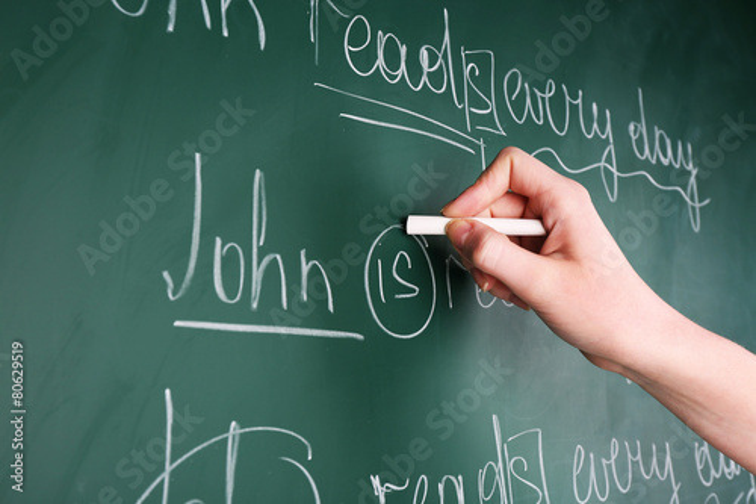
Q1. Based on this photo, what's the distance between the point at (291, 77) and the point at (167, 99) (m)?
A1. 0.066 m.

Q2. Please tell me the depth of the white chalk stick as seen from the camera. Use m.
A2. 0.439 m.

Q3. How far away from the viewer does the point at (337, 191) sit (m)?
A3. 0.446 m.

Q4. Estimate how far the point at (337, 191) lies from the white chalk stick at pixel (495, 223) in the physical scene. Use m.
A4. 0.082 m.

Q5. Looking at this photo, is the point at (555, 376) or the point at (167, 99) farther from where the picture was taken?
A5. The point at (555, 376).

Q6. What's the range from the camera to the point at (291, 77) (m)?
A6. 0.438 m.

